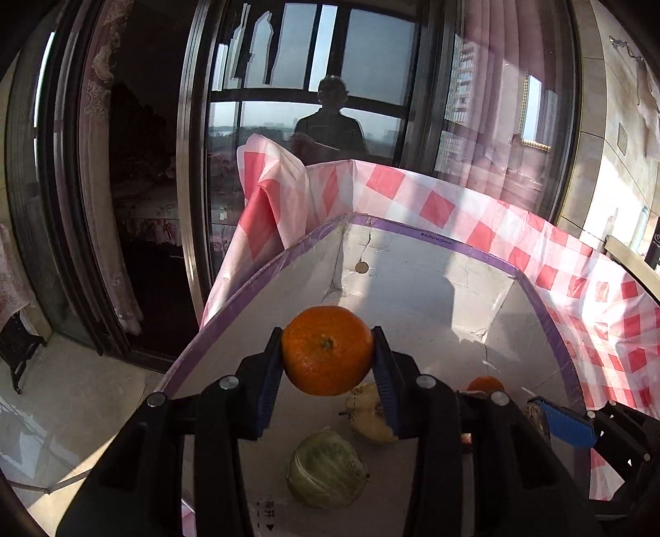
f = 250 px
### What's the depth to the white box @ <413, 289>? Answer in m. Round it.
About 0.33 meters

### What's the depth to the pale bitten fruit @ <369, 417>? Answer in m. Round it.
About 0.18 meters

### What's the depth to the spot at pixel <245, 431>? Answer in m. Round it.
About 0.06 meters

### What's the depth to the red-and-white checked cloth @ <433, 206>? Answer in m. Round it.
About 0.44 meters

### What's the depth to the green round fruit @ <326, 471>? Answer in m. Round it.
About 0.13 meters

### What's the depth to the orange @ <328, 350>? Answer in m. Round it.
About 0.10 meters

